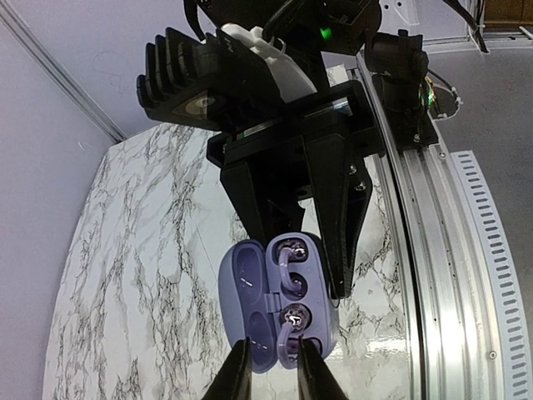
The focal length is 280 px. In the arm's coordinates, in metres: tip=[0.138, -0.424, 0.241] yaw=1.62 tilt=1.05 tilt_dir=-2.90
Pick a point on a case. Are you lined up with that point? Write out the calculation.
Case: at (250, 309)
Where the gripper would land if it went straight down: (289, 354)
Offset right in the picture ~ -0.015 m
Offset up in the picture ~ 0.020 m
Picture right, in the arm's axes = (cos(yaw), sin(yaw)) = (cos(1.62), sin(1.62)) = (-0.049, 0.999)
Picture up, in the arm's axes = (-sin(yaw), cos(yaw)) = (-0.999, -0.049)
Move = offset right * picture right + offset up * picture up = -0.015 * (-0.049, 0.999) + 0.020 * (-0.999, -0.049) = (-0.019, -0.016) m
Target = tip + move = (0.138, -0.424) + (-0.019, -0.016) = (0.119, -0.440) m
Length of the move = sqrt((-0.019)**2 + (-0.016)**2) = 0.025 m
Lined up (within 0.02 m)? 0.025 >= 0.02, so no
